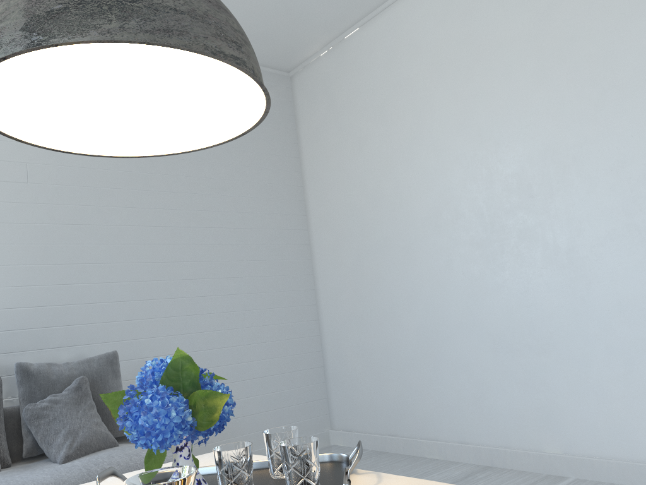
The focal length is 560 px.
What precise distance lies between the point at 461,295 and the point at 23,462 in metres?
3.04

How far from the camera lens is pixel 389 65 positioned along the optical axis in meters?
4.65

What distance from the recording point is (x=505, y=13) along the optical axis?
12.5 ft

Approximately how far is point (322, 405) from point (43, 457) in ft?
8.36

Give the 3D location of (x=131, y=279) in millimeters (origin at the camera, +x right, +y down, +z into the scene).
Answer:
(-1486, 208, 4342)

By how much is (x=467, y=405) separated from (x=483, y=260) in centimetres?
107

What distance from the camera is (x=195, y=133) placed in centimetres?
148

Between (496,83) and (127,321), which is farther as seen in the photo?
(127,321)

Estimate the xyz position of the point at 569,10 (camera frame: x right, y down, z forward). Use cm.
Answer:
(152, -150, 346)

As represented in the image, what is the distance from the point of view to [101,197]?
431 cm

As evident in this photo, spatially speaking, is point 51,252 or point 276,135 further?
point 276,135

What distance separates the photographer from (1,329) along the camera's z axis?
3.74 metres

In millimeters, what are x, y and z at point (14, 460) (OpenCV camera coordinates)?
(-1808, 1217, 3275)

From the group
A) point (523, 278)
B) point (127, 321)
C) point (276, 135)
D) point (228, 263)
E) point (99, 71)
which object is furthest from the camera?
point (276, 135)

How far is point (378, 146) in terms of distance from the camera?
4.75 metres

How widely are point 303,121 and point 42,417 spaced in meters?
3.55

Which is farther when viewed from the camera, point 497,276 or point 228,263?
point 228,263

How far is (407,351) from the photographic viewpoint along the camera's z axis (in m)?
4.52

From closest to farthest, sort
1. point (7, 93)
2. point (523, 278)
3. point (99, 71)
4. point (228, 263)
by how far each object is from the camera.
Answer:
point (7, 93) < point (99, 71) < point (523, 278) < point (228, 263)

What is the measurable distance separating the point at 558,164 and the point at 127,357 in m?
3.32

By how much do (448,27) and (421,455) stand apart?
10.7 ft

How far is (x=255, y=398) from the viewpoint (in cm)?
483

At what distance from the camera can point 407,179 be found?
450 centimetres
